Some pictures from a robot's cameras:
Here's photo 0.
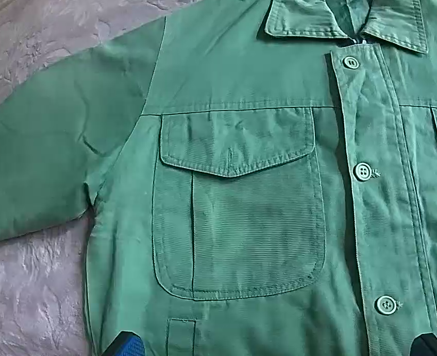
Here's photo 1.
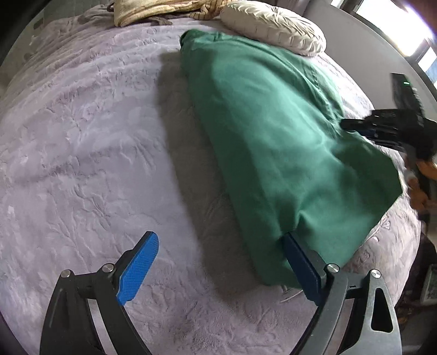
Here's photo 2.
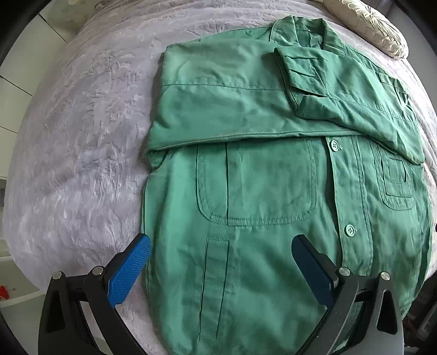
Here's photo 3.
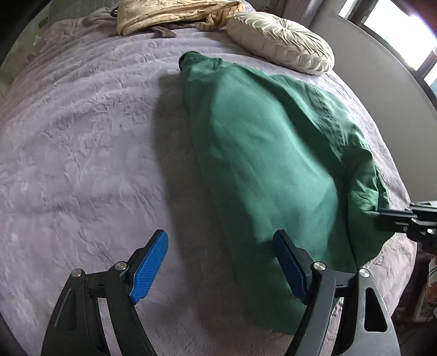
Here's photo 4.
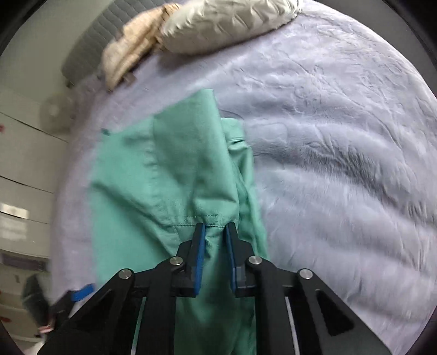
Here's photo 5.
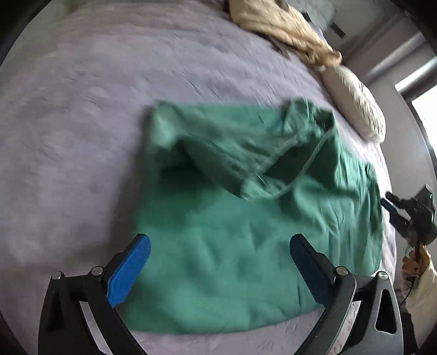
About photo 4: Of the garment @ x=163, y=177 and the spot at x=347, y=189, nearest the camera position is the spot at x=347, y=189.
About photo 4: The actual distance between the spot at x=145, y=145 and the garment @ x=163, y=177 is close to 54 mm.
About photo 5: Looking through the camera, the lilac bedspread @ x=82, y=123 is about 152 mm away.
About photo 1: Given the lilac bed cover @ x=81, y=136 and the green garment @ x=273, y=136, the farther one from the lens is the lilac bed cover.
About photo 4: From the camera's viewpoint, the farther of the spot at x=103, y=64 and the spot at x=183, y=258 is the spot at x=103, y=64.
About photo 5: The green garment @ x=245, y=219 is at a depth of 200 mm.
